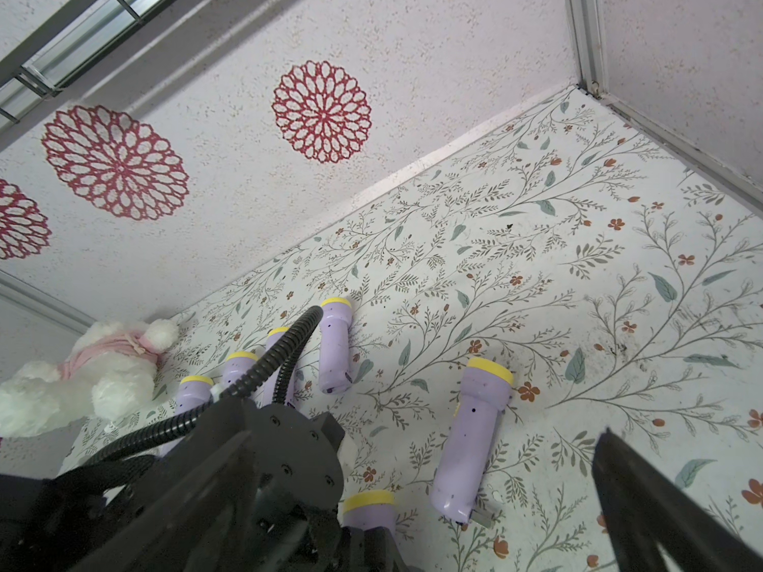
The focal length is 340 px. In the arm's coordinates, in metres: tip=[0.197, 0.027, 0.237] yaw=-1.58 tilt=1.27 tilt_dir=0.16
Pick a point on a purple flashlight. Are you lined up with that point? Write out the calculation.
Purple flashlight: at (487, 379)
Going straight down, the gripper lands at: (581, 553)
Offset right in the picture ≈ -0.040 m
Offset up in the picture ≈ 0.112 m
Picture right, in the arm's axes = (cos(yaw), sin(yaw)) = (cos(-1.58), sin(-1.58)) = (-0.009, -1.000)
Picture up, in the arm's axes = (-sin(yaw), cos(yaw)) = (1.000, -0.009)
Move = offset right · picture right + offset up · picture up = -0.040 · (-0.009, -1.000) + 0.112 · (1.000, -0.009) = (0.112, 0.039) m
Goal = tip + move = (0.197, 0.027) + (0.112, 0.039) = (0.309, 0.066) m
Length of the move = √(0.112² + 0.039²) = 0.119 m
Lined up (within 0.02 m)? 0.119 ≥ 0.02, so no
